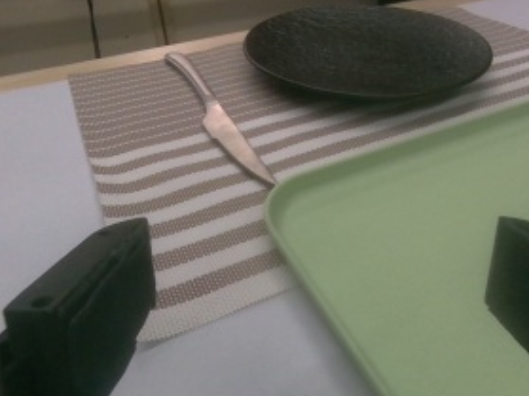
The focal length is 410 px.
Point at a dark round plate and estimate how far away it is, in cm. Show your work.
Location: (346, 52)
Opposite edges: (245, 52), (490, 52)
Size in the image = 490 - 245 = 245 px
Actual size ≈ 20.2 cm
Distance = focal length · actual size / size in the image = 410 · 20.2 / 245 = 33.8 cm
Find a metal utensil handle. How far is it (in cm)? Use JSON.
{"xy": [179, 61], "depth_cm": 37.6}
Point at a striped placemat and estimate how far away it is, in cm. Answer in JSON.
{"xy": [167, 177], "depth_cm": 25.2}
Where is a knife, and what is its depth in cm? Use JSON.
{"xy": [217, 122], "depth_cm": 29.6}
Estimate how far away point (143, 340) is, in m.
0.172
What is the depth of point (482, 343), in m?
0.168
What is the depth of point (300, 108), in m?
0.314
